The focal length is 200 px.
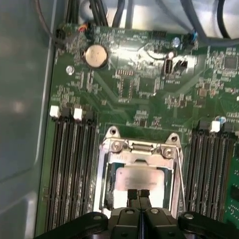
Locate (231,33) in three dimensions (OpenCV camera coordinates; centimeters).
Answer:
(11.0, -8.4, 18.8)

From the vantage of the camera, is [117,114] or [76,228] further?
[117,114]

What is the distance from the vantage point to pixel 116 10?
0.660ft

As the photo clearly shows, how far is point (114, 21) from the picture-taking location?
0.641 feet

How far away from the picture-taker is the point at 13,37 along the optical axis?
132 mm

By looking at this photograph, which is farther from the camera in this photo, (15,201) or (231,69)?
(231,69)

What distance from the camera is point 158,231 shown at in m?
0.089

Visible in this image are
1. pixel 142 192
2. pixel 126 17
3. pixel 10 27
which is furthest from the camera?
pixel 126 17

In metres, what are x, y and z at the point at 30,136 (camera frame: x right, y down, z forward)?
(-0.074, 0.014, 0.166)

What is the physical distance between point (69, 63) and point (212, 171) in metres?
0.164

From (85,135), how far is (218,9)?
17.2 cm

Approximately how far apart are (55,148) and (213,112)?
0.148 meters

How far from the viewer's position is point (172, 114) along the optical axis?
0.178m

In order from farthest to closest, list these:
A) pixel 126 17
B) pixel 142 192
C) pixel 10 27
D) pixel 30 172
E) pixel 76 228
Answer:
pixel 126 17, pixel 30 172, pixel 142 192, pixel 10 27, pixel 76 228

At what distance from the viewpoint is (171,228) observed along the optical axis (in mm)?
90

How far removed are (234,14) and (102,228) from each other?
8.60 inches

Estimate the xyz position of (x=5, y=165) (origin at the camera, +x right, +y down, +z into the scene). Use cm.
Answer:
(-7.8, 3.1, 13.8)

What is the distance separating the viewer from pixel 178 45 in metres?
0.178

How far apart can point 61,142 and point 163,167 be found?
9.5 cm

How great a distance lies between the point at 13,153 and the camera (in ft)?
0.477

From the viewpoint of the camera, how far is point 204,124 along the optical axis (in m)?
0.166

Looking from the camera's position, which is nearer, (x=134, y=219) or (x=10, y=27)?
(x=134, y=219)
